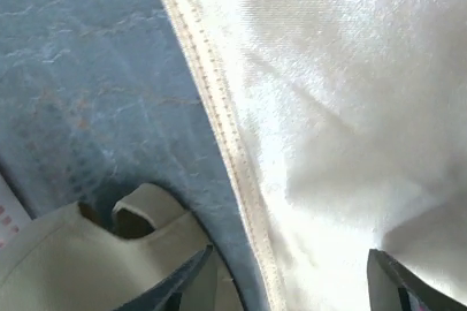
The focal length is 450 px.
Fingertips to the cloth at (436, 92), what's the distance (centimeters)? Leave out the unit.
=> 7.1
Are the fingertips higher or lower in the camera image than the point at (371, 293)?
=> higher
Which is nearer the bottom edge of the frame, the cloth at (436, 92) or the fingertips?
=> the fingertips
